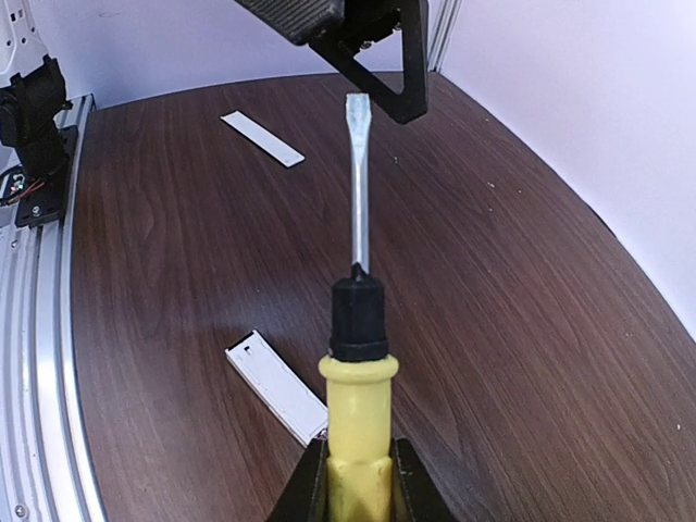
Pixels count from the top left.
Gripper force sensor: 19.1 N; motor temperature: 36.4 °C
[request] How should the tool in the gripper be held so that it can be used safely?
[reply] Grip it firmly by its yellow handle and keep the metal tip pointed away from people.
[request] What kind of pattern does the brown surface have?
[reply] It has a streaky wood-grain pattern.
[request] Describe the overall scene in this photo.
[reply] A gripper at the bottom edge holds a flat-head screwdriver upright above a dark brown tabletop. Two pale, narrow rectangular objects lie on the surface, and black mechanical parts are visible at the top and on the left beside a metal rail. Pale walls rise behind the table.
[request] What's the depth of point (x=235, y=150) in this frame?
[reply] Approx. 44.0cm.
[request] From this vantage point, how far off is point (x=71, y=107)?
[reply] Approx. 39.3cm.
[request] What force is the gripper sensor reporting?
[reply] 19.1 N
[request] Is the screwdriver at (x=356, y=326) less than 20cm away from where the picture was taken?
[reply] Yep.
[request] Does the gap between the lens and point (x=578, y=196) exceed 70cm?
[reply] Nope.
